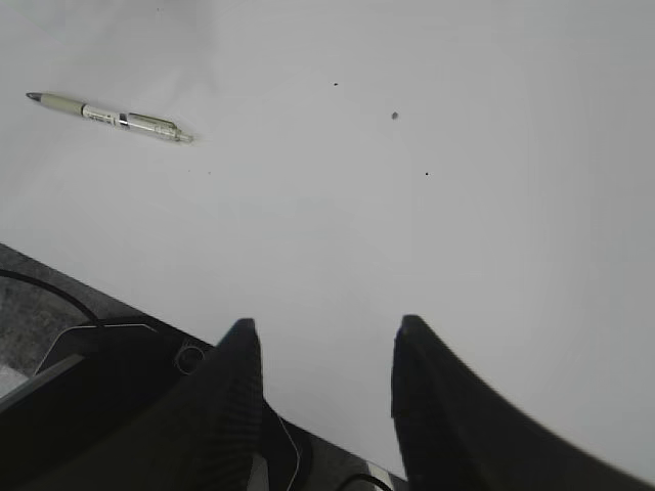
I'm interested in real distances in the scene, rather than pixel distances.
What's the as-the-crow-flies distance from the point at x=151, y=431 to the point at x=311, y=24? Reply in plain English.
About 43.6 centimeters.
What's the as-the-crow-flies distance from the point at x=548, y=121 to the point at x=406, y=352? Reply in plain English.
About 38.4 centimeters.
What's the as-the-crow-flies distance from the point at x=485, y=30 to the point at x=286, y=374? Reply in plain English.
About 34.1 centimeters.
